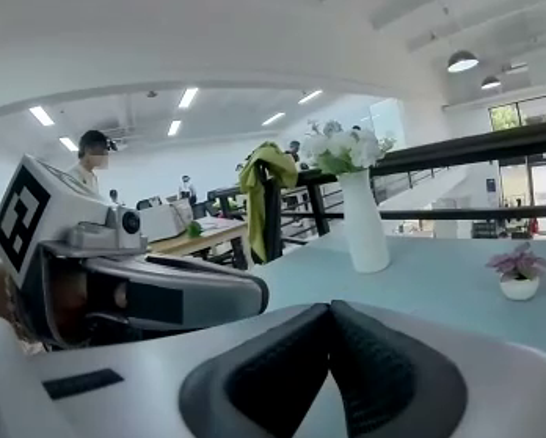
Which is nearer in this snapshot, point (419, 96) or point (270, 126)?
point (419, 96)

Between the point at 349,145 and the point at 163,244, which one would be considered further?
the point at 163,244

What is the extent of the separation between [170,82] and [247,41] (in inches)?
45.99

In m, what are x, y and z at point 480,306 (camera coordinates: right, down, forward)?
(0.311, 0.153, 0.274)

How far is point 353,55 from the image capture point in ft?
10.940

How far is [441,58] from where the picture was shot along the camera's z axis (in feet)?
11.979

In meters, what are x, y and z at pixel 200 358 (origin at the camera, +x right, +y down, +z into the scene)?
(-0.023, 0.042, 0.070)

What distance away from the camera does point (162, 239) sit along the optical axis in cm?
178.3

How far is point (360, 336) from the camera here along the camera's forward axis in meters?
0.083

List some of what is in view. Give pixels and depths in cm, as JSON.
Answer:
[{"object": "small potted plant", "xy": [520, 275], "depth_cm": 22.3}]

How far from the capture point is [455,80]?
396.5 centimetres

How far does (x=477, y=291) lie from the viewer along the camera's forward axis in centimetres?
30.8

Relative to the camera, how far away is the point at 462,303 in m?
0.302

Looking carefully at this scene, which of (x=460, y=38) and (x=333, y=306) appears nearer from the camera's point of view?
(x=333, y=306)

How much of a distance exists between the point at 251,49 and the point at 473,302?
11.590 feet

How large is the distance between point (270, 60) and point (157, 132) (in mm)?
3493

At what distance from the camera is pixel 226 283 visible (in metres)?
0.136

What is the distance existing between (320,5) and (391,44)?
1.811 m
